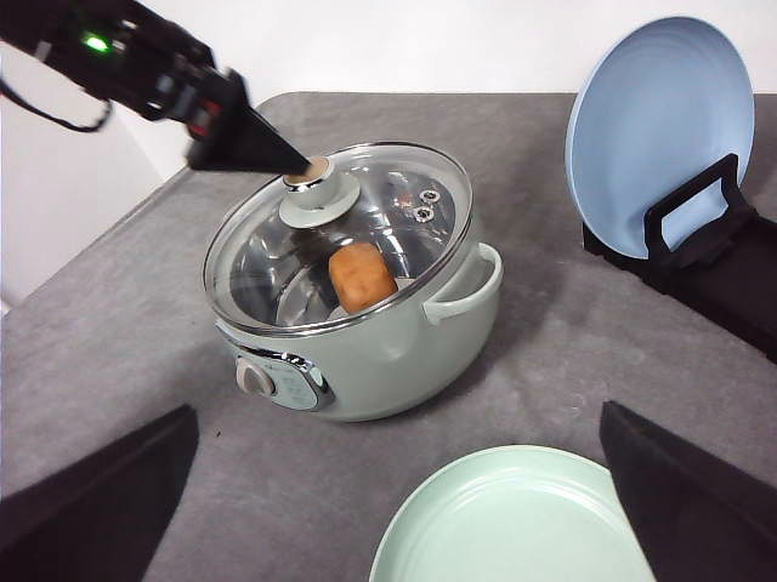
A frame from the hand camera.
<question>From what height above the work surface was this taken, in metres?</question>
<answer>0.399m.</answer>
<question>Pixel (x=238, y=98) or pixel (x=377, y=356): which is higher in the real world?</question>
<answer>Pixel (x=238, y=98).</answer>
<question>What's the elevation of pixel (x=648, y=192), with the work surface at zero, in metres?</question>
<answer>0.059m.</answer>
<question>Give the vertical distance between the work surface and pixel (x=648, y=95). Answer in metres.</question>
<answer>0.132m.</answer>
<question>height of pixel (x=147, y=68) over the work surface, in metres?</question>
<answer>0.308m.</answer>
